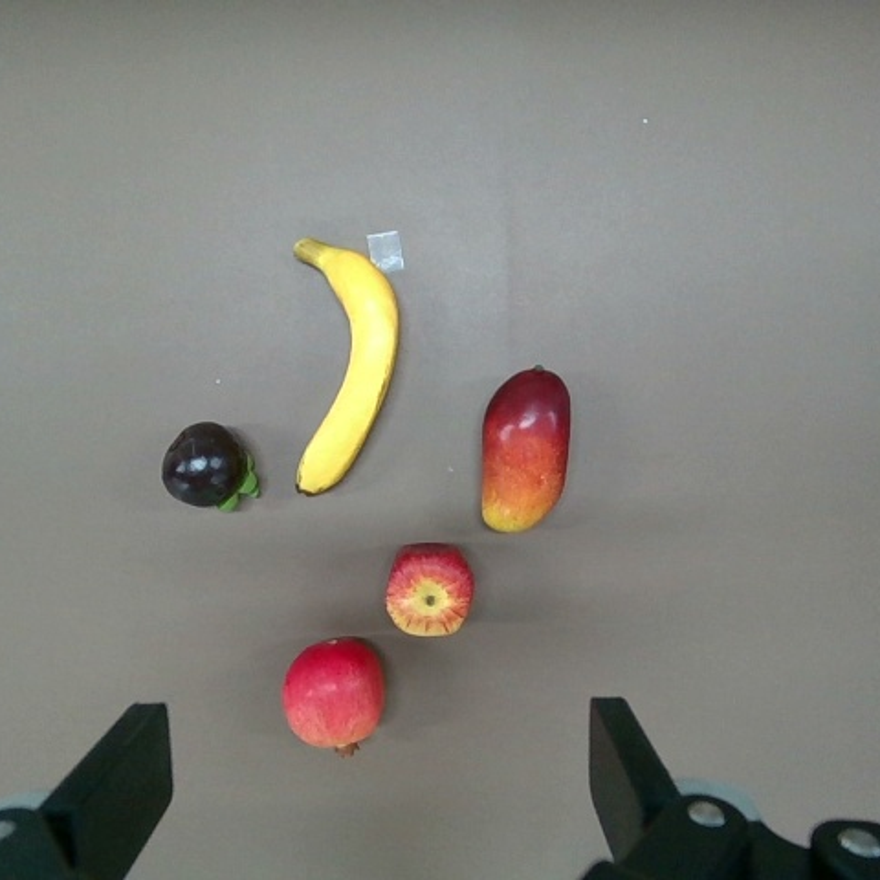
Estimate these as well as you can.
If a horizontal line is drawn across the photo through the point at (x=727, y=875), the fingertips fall above it.
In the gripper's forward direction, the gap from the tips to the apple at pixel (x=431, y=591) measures 33.5 cm.
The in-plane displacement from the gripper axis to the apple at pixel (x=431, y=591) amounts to 1.1 cm right and 6.9 cm down.
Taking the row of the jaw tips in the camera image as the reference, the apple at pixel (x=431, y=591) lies above it.
